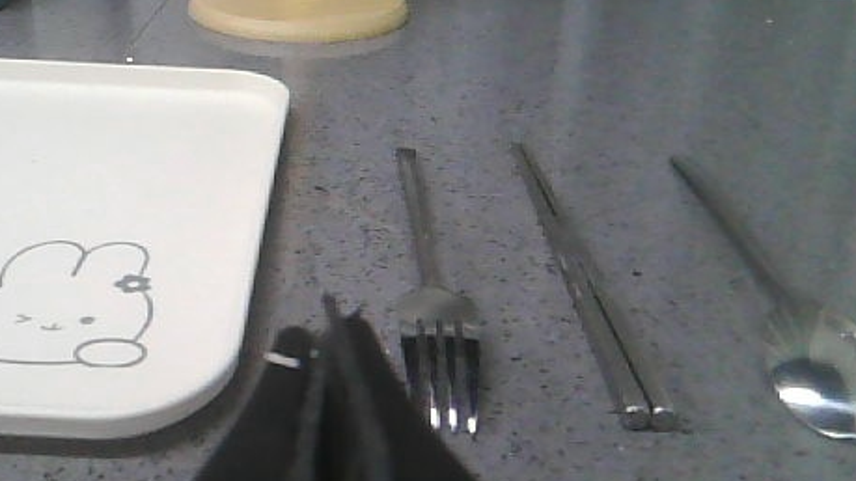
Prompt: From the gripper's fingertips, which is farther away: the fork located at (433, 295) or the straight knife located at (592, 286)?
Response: straight knife

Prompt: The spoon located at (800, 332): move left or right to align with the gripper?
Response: left

